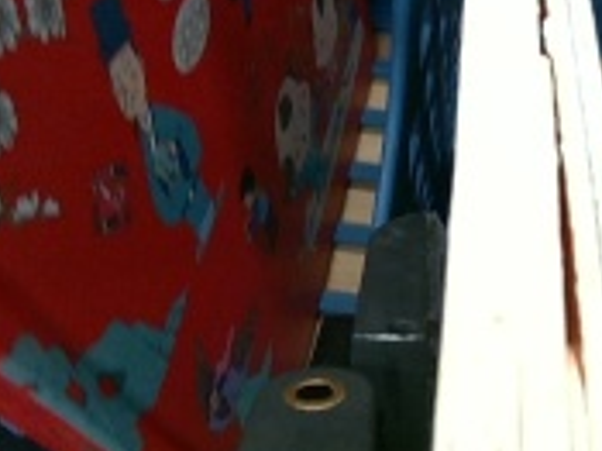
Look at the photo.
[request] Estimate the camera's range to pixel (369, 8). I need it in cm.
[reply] That's 26.0 cm.
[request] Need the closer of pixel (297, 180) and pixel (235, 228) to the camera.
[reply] Pixel (235, 228) is in front.
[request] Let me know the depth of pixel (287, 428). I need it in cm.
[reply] Around 6.9 cm.
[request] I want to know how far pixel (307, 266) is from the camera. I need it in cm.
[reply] Depth: 20.1 cm.
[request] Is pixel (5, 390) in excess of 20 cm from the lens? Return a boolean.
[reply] False
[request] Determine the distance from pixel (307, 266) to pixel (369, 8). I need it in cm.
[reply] Somewhere around 10.7 cm.
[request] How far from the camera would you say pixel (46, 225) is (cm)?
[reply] That's 9.8 cm.
